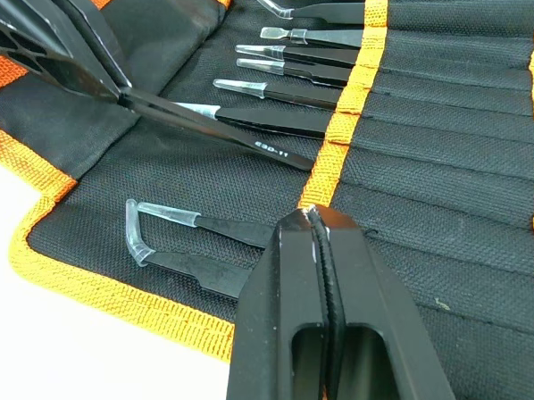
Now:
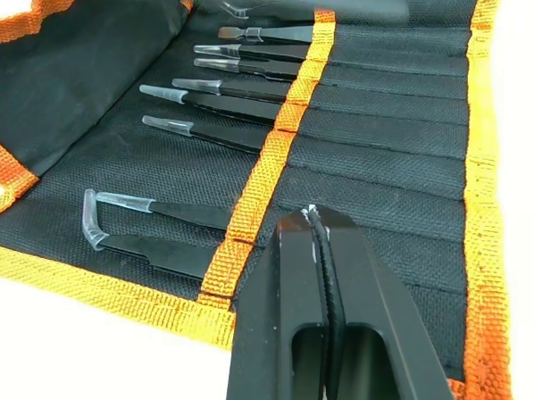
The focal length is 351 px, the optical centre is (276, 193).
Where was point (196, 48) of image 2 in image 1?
[237, 48]
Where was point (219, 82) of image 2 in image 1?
[263, 85]
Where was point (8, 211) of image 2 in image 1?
[48, 216]
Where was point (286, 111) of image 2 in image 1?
[337, 121]
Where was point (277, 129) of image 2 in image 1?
[328, 141]
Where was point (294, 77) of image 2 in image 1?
[344, 83]
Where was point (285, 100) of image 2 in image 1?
[335, 107]
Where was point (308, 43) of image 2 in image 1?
[357, 48]
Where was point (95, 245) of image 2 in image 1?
[140, 262]
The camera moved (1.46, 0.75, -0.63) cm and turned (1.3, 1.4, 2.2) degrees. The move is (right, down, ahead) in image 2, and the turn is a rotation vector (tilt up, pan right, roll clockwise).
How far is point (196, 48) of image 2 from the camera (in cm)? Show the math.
Match in image 1: (237, 48)
Lens distortion: small
Corrected for the turn = (237, 48) rotated by (-1.3, -1.4, -2.2) degrees = (223, 59)
Shift in x = 223 − 196 = 27 px
Pixels from centre = 223 − 276 = -53 px
Depth = (focal length × move right − pixels from centre × move ahead) ÷ shift = (351 × 1.46 − (-53) × (-0.63)) ÷ 27 = (512.46 − 33.39) ÷ 27 = 479.07 ÷ 27 = 17.7 cm
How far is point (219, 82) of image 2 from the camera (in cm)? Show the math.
Match in image 1: (263, 85)
Lens distortion: small
Corrected for the turn = (263, 85) rotated by (-1.3, -1.4, -2.2) degrees = (251, 94)
Shift in x = 251 − 219 = 32 px
Pixels from centre = 251 − 276 = -25 px
Depth = (focal length × move right − pixels from centre × move ahead) ÷ shift = (351 × 1.46 − (-25) × (-0.63)) ÷ 32 = (512.46 − 15.75) ÷ 32 = 496.71 ÷ 32 = 15.5 cm
